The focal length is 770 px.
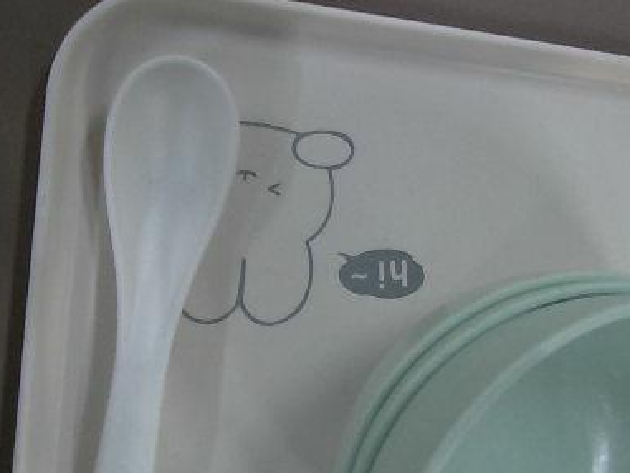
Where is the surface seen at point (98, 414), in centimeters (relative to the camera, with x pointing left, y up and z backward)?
(6.4, -5.3, -24.0)

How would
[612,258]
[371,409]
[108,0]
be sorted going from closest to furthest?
[108,0] → [371,409] → [612,258]

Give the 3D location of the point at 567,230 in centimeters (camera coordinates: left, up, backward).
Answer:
(-8.7, 0.2, -25.9)

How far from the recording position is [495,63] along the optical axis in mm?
245

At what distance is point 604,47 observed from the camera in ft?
0.83

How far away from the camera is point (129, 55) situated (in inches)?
8.87

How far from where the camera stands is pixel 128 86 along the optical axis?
21.0 centimetres

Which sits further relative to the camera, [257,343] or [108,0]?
[257,343]

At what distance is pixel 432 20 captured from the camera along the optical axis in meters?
0.24

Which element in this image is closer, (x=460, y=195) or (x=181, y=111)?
(x=181, y=111)

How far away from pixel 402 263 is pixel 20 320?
116mm

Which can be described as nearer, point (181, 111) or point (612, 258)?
point (181, 111)

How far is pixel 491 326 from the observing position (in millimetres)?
230

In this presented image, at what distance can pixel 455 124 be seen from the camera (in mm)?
247

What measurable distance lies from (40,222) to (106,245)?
0.02m

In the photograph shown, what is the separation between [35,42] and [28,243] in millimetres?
58

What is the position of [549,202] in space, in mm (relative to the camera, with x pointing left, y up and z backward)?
(-80, 11, -256)

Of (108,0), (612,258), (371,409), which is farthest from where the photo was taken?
(612,258)

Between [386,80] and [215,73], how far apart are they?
58 millimetres

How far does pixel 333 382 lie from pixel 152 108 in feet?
0.34

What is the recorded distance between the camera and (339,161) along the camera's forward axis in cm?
24.3

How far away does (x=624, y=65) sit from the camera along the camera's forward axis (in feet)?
0.82

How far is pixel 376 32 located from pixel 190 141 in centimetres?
6.7
